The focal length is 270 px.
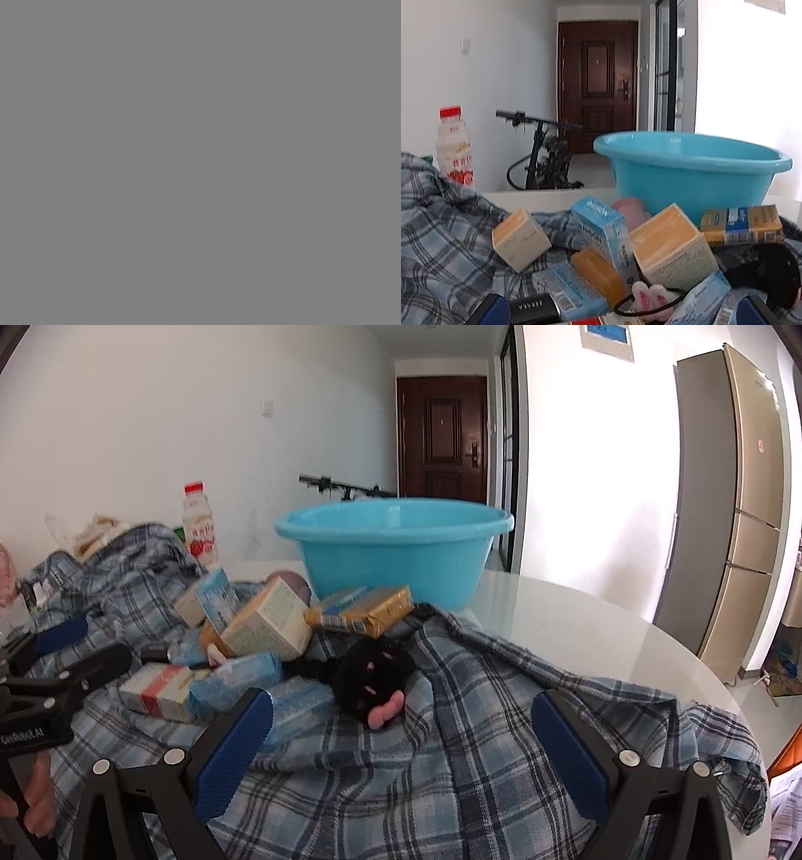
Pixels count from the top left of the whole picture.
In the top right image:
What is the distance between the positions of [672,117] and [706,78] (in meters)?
1.05

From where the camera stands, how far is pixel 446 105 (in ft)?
3.63

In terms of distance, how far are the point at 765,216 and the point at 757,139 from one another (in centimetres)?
158.1

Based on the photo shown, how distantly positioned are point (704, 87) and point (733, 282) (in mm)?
1491

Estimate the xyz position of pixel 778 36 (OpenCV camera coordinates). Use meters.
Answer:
(1.104, -0.900, 1.391)

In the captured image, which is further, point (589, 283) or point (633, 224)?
point (633, 224)

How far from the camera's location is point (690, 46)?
61.57 inches

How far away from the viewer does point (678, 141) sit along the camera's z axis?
0.54 metres

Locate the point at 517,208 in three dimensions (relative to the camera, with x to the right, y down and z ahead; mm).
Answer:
(-155, 79, 478)

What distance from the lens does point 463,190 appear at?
14.42 inches

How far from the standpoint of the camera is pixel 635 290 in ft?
0.64

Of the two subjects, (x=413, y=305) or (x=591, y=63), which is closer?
(x=413, y=305)

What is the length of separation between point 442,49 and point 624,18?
11.406 ft

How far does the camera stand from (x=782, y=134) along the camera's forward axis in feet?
5.09

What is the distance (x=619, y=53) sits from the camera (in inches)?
157.51

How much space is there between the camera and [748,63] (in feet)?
4.77

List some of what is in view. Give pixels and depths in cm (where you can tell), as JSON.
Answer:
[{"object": "pink hair tie", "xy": [650, 298]}, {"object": "red-capped drink bottle", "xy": [454, 149], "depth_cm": 42.1}, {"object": "black box", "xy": [532, 309], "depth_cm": 18.4}, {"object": "light blue basin", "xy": [689, 170], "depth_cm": 28.9}, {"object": "orange soap", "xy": [598, 274], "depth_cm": 22.0}]

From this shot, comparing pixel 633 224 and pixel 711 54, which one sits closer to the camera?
pixel 633 224
